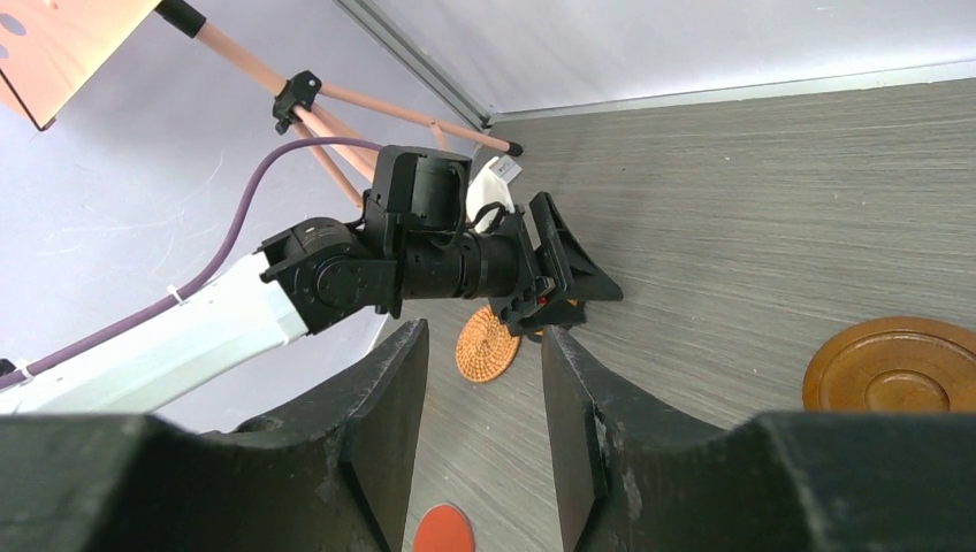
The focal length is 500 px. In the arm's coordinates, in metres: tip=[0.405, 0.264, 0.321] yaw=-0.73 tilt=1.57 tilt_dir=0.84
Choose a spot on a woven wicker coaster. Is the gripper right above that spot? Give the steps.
Woven wicker coaster: pixel (486, 351)
Spot straight below the gripper: (779, 524)
Offset right in the picture ≈ -0.248 m
Offset up in the picture ≈ 0.223 m
Picture right, in the arm's axes = (cos(yaw), sin(yaw)) = (cos(-0.73), sin(-0.73)) = (0.745, -0.667)
Picture up, in the arm's axes = (-sin(yaw), cos(yaw)) = (0.667, 0.745)
Move = offset right * picture right + offset up * picture up = -0.248 * (0.745, -0.667) + 0.223 * (0.667, 0.745) = (-0.036, 0.332) m
New position = tip + move = (0.405, 0.264) + (-0.036, 0.332) = (0.369, 0.596) m
Length of the move = sqrt((-0.036)^2 + 0.332^2) = 0.334 m
Lined up (within 0.02 m)? 0.334 >= 0.02, so no
